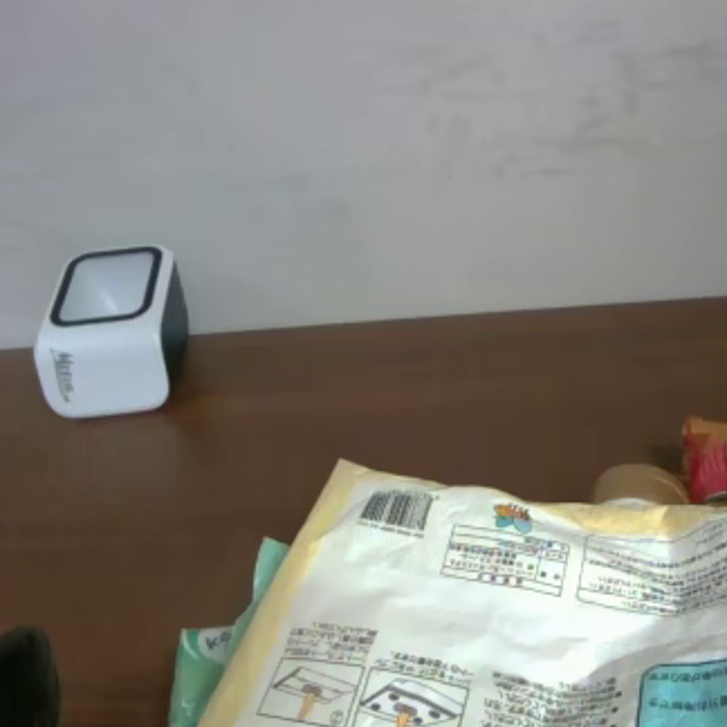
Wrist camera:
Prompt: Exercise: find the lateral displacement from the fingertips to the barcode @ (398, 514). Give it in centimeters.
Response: left by 0.5

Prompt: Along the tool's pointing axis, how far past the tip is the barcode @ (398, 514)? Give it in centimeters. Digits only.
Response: 15.4

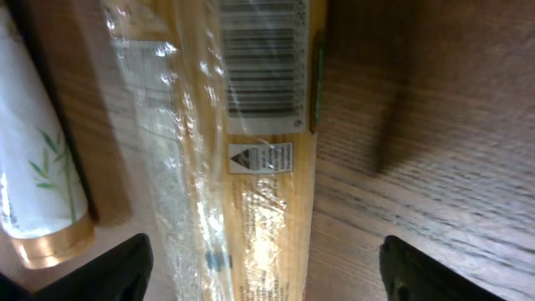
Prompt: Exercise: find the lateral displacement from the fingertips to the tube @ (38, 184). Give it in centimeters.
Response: left by 14.3

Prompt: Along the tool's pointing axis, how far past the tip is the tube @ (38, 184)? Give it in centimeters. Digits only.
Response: 7.2

